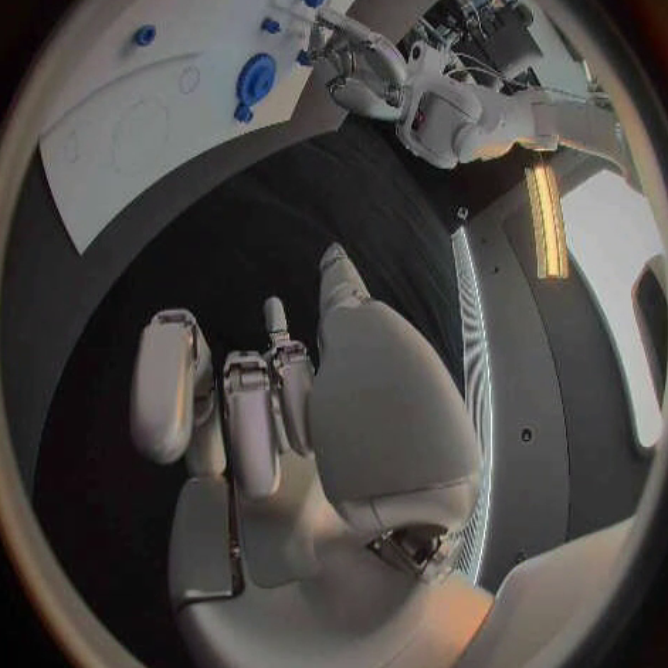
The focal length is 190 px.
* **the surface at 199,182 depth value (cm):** 21
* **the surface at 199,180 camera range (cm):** 20
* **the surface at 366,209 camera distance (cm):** 118
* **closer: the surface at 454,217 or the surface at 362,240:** surface at 362,240
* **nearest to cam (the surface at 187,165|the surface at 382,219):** surface at 187,165
